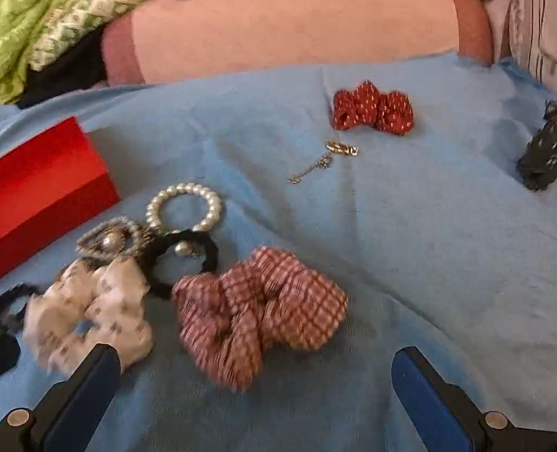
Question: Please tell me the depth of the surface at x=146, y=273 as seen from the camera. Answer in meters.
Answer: I'd estimate 0.219 m.

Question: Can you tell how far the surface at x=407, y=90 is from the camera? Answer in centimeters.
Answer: I'd estimate 41.9 cm.

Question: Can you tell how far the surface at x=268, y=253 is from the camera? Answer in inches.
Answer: It's roughly 7.3 in from the lens.

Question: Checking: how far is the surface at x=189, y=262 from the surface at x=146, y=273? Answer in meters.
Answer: I get 0.032 m.

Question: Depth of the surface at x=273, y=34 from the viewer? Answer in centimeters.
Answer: The camera is 53.2 cm from the surface at x=273, y=34.

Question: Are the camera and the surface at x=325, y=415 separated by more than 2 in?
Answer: Yes

